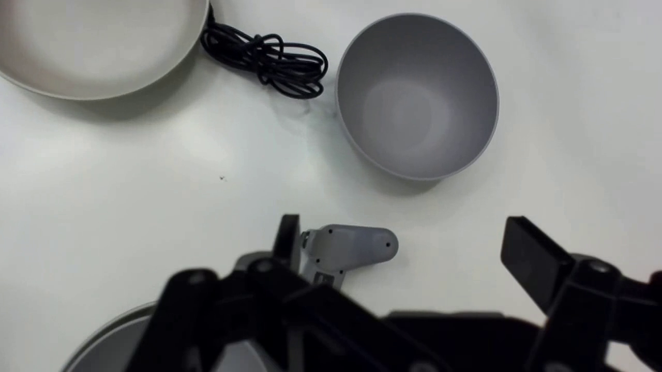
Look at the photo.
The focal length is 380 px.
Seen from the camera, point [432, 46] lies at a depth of 414 millimeters.
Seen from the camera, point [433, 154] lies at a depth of 429 millimeters.
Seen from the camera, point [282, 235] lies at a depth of 137 millimeters.
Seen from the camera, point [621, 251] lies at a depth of 465 millimeters.
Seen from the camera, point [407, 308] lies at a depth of 415 millimeters.
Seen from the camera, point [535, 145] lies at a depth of 462 millimeters.
